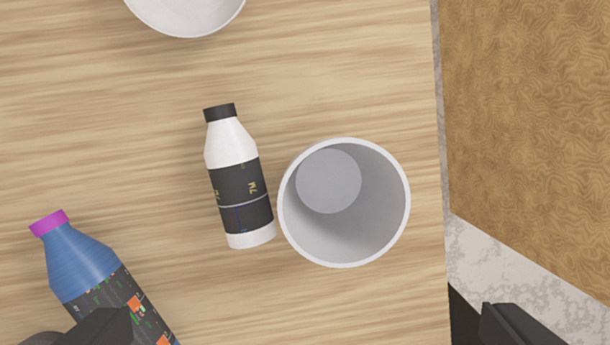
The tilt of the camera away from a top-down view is 11°.
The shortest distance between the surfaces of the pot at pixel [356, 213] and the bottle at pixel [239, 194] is 1.8 cm.
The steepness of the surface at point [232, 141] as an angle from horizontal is 31°.
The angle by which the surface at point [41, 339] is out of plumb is 9°.
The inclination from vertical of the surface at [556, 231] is 0°.
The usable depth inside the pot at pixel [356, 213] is 9.3 cm.
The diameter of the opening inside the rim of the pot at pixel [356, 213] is 10.0 cm.
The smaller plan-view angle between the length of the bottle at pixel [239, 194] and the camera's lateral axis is 77°.
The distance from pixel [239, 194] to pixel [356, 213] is 12.2 cm.
